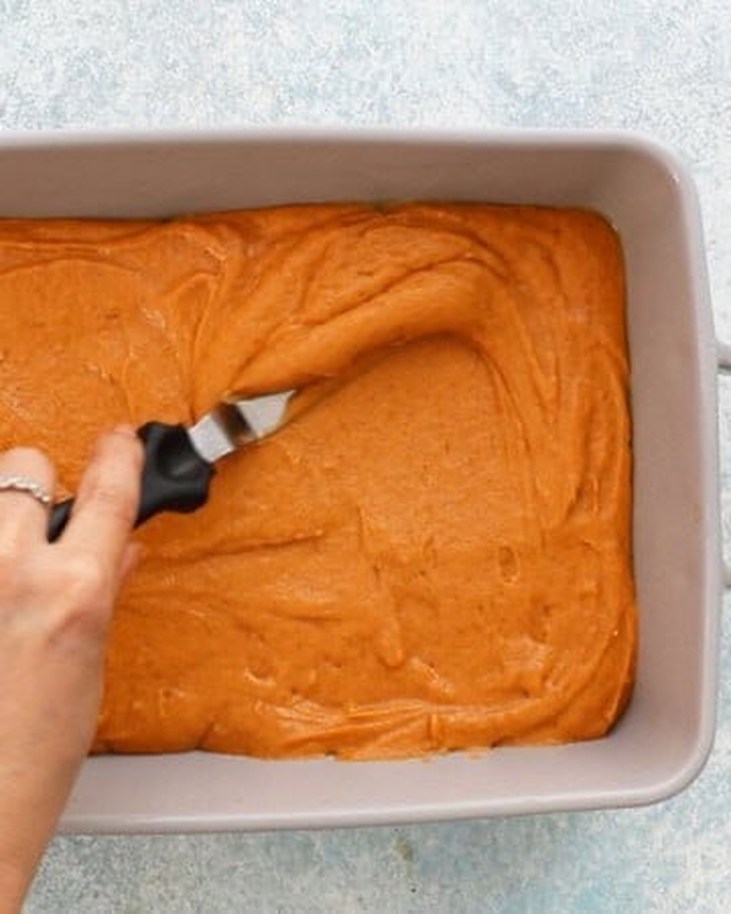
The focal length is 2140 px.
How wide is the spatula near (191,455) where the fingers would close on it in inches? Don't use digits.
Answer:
One inch
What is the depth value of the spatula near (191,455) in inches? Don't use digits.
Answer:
Twenty-nine inches
